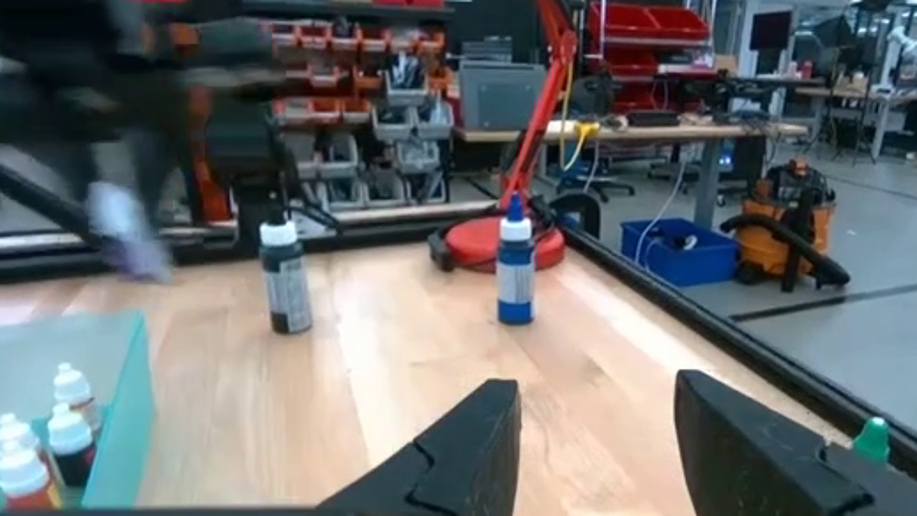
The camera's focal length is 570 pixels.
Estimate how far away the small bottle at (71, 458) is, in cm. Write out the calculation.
True span ≈ 4.1 cm
Edge pixels: (71, 410), (71, 486)
Span in pixels = 486 - 410 = 76 px
Distance = focal length * true span / span in pixels = 570 * 4.1 / 76 = 30.8 cm
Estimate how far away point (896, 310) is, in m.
2.764
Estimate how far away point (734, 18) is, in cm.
440.6
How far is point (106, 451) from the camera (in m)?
0.284
